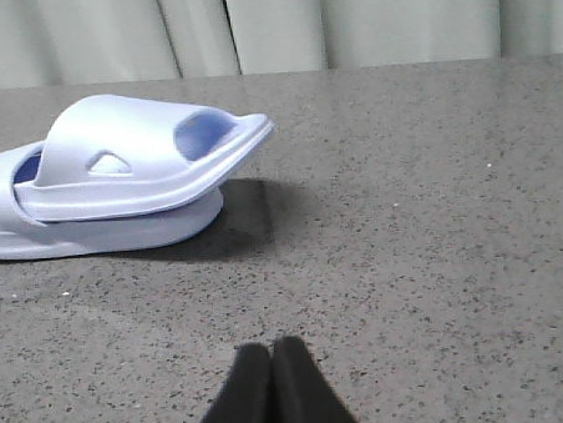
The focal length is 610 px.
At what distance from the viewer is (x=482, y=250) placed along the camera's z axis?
1.129ft

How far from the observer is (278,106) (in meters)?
0.572

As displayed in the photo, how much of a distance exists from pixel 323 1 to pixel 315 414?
22.58 inches

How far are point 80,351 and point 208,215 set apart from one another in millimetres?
119

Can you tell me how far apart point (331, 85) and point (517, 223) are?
283 mm

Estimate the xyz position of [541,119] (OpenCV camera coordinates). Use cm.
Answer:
(19.3, -6.9, 46.1)

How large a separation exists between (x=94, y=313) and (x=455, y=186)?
241mm

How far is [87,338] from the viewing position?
0.337 m

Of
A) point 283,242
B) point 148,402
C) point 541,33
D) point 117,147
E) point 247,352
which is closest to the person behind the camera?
point 247,352

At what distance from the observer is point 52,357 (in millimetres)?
329

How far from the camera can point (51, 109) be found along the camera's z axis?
2.238 feet

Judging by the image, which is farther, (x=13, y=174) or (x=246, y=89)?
(x=246, y=89)

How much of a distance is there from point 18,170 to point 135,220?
8.9cm

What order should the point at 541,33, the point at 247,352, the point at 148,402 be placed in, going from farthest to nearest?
1. the point at 541,33
2. the point at 148,402
3. the point at 247,352

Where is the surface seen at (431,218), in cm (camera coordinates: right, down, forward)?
(9.3, 0.5, 37.8)

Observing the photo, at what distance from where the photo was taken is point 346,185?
43.0 cm

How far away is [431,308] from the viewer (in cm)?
31.1

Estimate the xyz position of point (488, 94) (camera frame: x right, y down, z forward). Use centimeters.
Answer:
(17.2, -9.7, 51.4)

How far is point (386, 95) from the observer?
551 mm

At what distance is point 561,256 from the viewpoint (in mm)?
329

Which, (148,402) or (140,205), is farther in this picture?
(140,205)

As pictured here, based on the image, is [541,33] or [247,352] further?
[541,33]

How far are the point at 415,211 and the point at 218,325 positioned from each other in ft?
0.481
